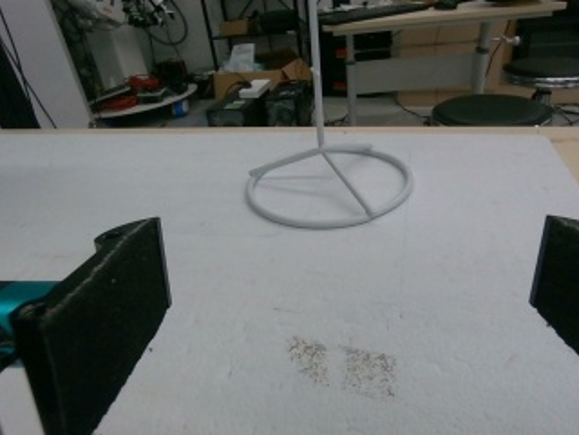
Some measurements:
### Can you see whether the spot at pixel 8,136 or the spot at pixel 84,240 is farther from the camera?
the spot at pixel 8,136

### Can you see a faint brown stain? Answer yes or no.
yes

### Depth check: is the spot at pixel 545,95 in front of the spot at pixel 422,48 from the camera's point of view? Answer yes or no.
yes

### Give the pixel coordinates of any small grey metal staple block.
The camera can't see the small grey metal staple block from here.

